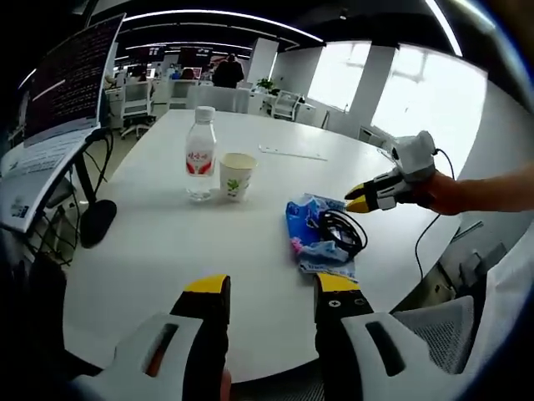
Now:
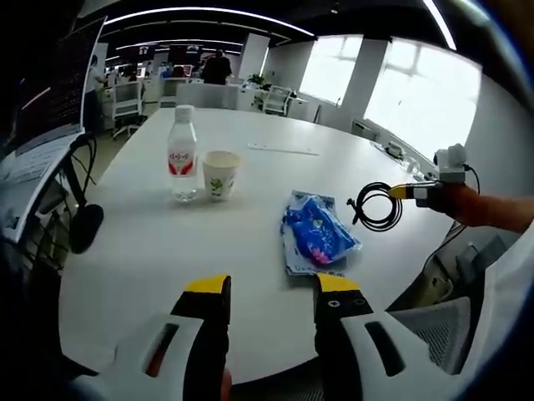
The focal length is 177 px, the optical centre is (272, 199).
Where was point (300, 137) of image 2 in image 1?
[310, 142]
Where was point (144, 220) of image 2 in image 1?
[159, 217]
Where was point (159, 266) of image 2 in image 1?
[175, 262]
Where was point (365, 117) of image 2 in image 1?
[373, 124]
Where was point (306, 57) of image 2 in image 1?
[315, 62]
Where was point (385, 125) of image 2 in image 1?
[391, 132]
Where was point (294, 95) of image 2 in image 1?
[302, 101]
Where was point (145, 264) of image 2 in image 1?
[160, 260]
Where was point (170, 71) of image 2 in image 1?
[179, 73]
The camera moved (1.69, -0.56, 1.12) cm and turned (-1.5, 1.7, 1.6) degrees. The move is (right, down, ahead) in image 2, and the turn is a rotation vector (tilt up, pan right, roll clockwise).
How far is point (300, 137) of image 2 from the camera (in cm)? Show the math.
Match in image 1: (310, 142)
Lens distortion: small
Without the rotation = (310, 142) rotated by (1.5, -1.7, -1.6) degrees = (303, 136)
Disparity in x = 303 - 300 = 3 px, too small to triangulate
Depth ≈ 81.5 cm
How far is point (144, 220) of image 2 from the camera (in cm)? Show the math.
Match in image 1: (159, 217)
Lens distortion: too large to triangulate
Depth ≈ 24.6 cm
